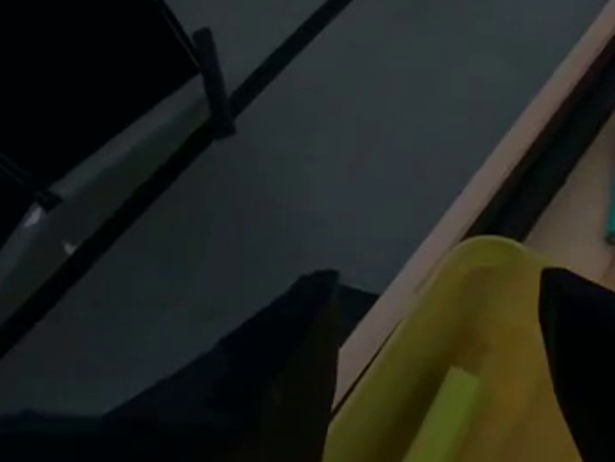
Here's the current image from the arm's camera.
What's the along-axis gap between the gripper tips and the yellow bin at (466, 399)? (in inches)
Along where the gripper points, the separation between its tips and the yellow bin at (466, 399) is 3.3 inches.
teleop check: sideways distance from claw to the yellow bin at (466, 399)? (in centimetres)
With respect to the gripper tips, the lateral displacement of the yellow bin at (466, 399) is 2.0 centimetres to the right.
